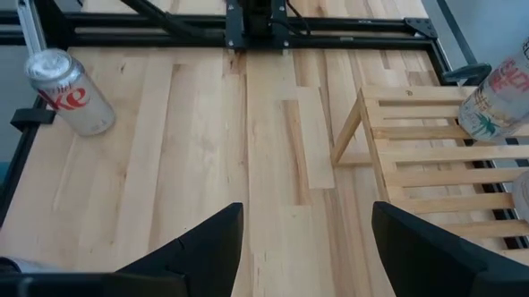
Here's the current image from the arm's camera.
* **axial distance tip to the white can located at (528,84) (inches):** 6
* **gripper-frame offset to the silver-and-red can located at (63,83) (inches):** 12 to the left, 1 up and 11 forward
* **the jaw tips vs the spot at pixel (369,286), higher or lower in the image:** higher
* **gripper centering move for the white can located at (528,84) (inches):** 8 to the right and 1 up
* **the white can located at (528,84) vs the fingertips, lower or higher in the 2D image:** higher
